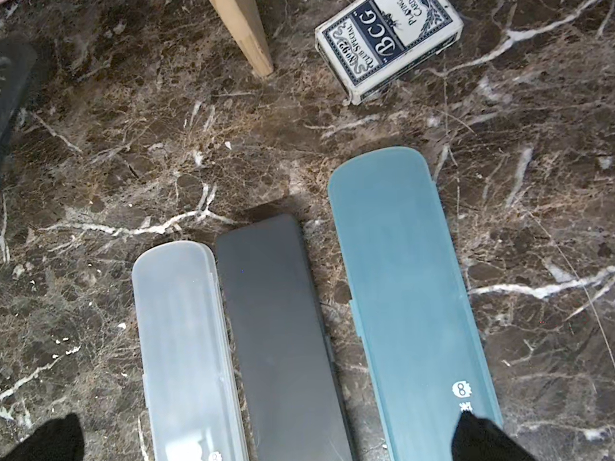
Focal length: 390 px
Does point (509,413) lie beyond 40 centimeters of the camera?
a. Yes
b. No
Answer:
b.
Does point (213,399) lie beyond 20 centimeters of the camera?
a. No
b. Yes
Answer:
b.
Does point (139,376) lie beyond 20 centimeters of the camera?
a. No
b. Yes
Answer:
b.
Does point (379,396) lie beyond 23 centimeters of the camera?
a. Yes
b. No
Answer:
a.
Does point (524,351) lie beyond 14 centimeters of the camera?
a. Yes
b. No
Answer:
a.
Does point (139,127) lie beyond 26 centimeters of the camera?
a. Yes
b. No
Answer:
a.
